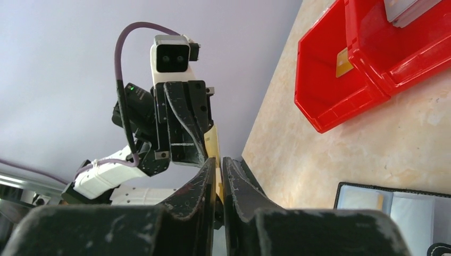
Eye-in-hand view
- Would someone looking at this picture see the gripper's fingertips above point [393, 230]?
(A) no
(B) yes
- B
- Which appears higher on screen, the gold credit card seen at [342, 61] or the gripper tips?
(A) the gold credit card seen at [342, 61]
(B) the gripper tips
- A
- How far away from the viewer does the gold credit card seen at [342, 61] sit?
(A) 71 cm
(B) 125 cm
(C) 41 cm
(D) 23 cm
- C
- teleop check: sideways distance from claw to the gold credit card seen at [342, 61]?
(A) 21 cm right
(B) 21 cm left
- A
